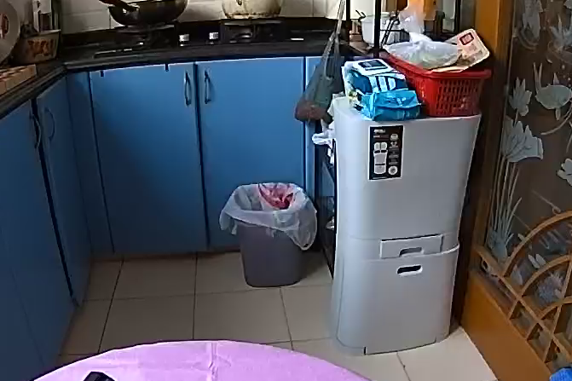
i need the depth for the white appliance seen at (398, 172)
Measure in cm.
124.0 centimeters

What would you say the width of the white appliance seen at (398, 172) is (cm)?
32.7 centimeters

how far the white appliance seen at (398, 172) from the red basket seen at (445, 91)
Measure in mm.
223 millimeters

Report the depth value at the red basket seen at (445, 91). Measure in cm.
115.9 centimeters

